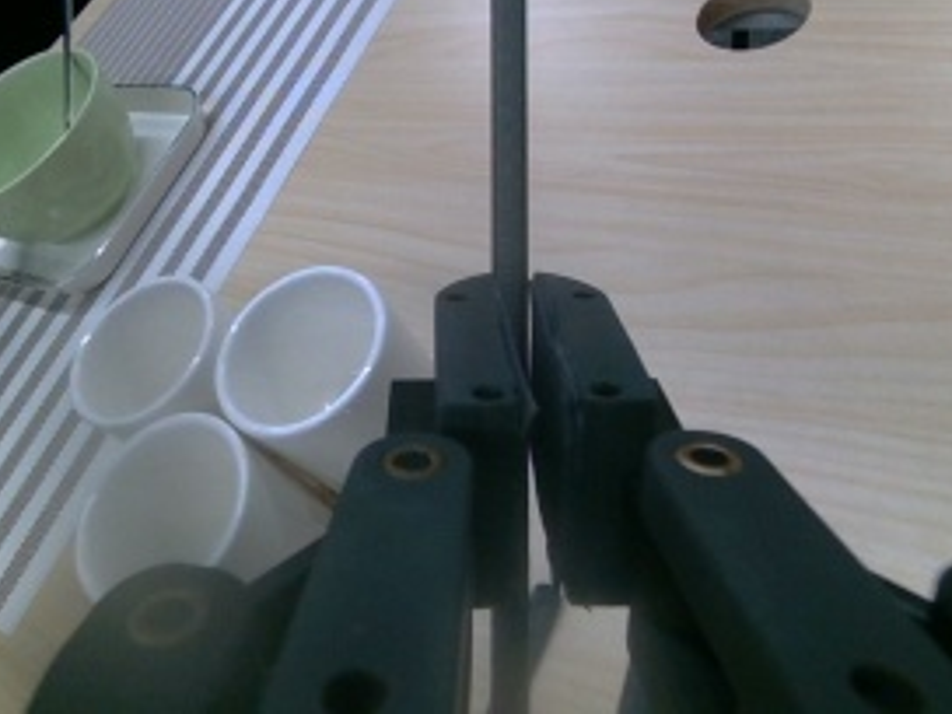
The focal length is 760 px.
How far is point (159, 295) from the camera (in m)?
0.294
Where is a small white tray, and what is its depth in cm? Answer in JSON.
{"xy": [68, 267], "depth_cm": 43.8}
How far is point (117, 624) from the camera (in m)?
0.055
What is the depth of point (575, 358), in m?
0.079
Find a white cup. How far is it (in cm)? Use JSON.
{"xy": [194, 502], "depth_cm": 26.3}
